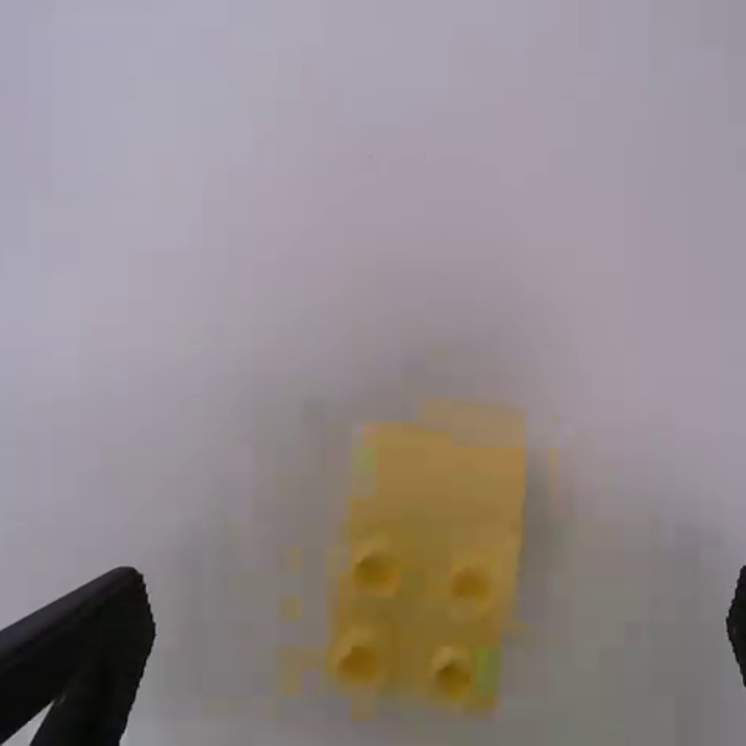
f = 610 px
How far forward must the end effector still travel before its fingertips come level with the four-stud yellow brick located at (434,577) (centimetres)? 1.2 cm
